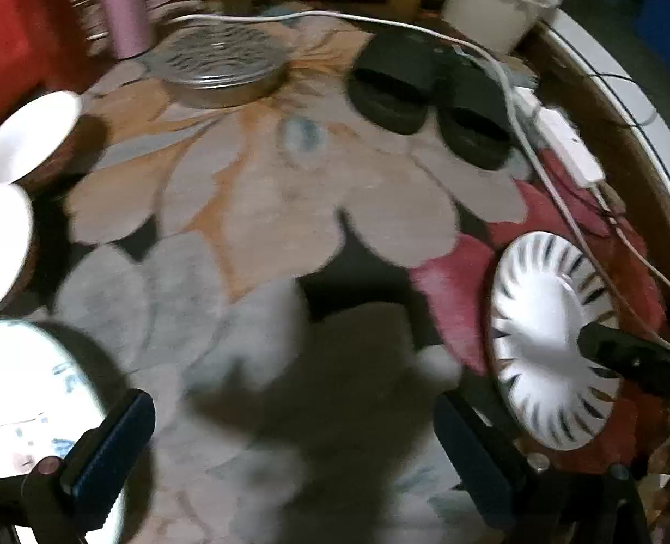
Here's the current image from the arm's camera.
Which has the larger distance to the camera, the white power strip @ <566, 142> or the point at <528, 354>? The white power strip @ <566, 142>.
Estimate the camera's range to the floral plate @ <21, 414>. 14.0 cm.
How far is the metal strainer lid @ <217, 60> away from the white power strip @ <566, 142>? 46.2 cm.
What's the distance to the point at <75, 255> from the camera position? 20.2 cm.
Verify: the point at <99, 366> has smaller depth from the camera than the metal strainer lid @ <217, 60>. Yes.
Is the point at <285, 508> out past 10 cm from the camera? Yes.
